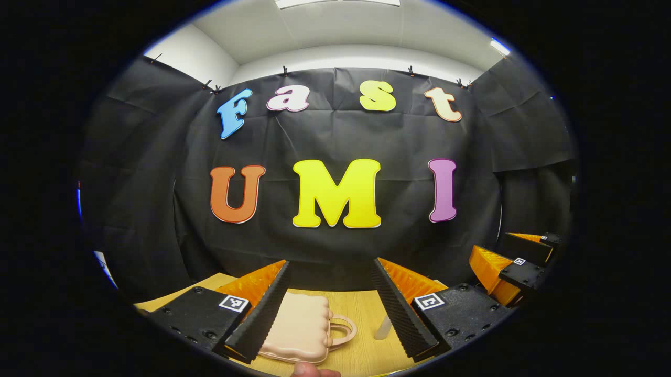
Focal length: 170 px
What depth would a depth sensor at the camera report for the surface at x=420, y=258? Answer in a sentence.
The camera is 60.4cm from the surface at x=420, y=258.
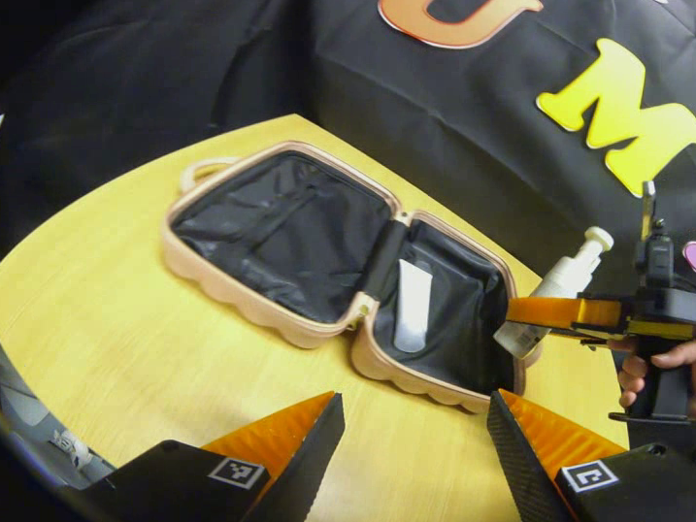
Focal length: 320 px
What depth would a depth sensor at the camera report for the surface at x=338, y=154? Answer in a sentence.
The camera is 65.1cm from the surface at x=338, y=154.
